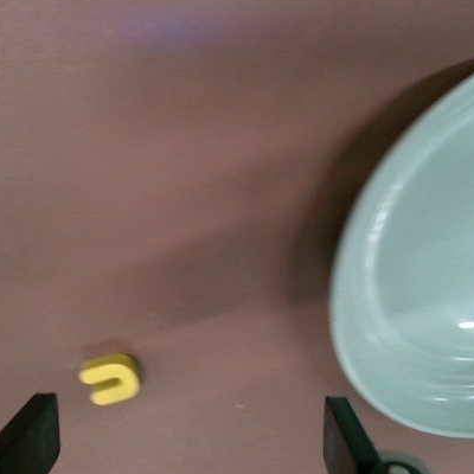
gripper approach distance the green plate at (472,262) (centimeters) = 5.4
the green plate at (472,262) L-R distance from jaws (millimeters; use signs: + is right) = +127
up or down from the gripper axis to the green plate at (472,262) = up
